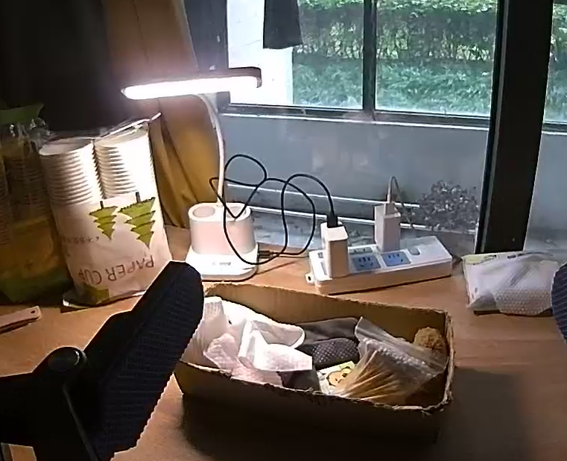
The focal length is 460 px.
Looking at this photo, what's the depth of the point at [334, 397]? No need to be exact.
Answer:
Around 364 mm.
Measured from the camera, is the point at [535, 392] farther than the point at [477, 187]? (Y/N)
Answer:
N.
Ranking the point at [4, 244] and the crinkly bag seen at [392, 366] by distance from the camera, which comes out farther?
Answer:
The point at [4, 244].
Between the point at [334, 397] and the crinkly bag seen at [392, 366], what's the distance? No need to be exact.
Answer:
Around 57 mm.
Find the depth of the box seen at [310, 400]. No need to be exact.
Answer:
Around 375 mm.
